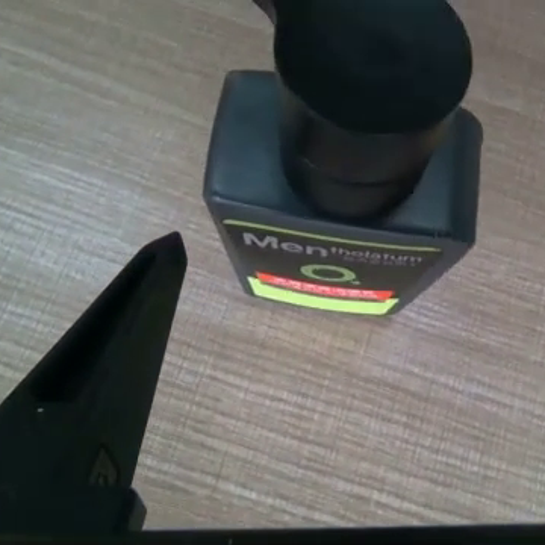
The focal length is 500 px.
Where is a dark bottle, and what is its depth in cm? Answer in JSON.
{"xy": [342, 188], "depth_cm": 9.5}
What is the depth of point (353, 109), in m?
0.079
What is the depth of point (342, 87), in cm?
8.0
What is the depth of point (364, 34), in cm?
8.2
